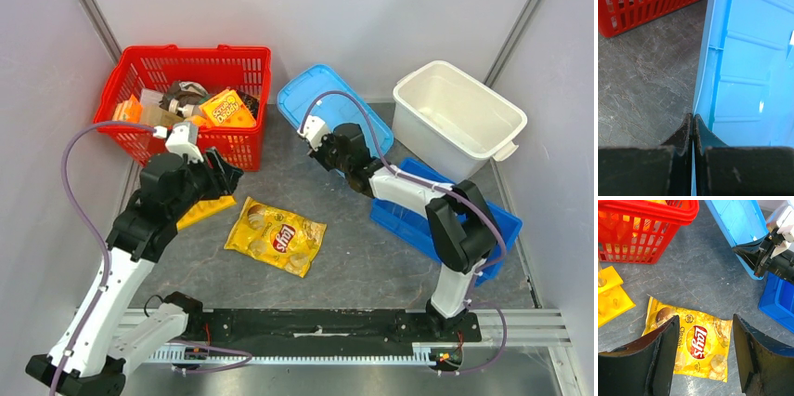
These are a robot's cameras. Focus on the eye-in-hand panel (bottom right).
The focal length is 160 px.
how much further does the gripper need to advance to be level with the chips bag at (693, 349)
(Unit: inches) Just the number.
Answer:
3.4
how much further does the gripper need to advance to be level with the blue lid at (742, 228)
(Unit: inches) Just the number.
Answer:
14.0
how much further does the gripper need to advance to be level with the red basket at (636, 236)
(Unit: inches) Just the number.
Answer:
7.7
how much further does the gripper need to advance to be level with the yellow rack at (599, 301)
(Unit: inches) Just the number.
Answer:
5.7
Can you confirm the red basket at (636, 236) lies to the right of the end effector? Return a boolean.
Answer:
False
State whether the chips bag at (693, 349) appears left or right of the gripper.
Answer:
left
